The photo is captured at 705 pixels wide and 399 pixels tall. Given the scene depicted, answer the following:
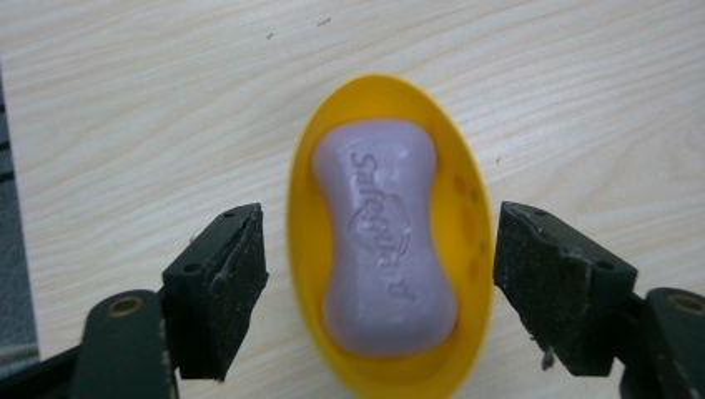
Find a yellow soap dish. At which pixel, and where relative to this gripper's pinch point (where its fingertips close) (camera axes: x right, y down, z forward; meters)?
(386,241), offset (0.003, 0.008, 0.017)

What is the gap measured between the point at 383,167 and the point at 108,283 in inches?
6.02

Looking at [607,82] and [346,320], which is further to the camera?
[607,82]

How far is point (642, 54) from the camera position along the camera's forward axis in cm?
20.7

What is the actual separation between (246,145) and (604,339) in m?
0.175

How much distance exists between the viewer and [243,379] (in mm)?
173

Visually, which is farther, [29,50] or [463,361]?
[29,50]

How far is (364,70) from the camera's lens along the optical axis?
8.02 inches

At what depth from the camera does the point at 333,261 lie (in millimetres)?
137

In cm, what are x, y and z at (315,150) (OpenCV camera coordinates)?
(-1.5, -2.0, 14.5)

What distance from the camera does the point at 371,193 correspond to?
135 mm

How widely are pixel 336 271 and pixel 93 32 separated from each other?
20.4 cm

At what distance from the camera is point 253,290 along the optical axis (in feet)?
0.296

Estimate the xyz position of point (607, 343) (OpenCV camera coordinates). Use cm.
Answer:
(4.9, 2.8, 6.9)

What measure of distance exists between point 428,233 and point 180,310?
3.63 inches

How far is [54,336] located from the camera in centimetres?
17.7

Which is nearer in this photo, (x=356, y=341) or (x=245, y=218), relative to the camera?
(x=245, y=218)

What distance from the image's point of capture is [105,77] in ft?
0.665
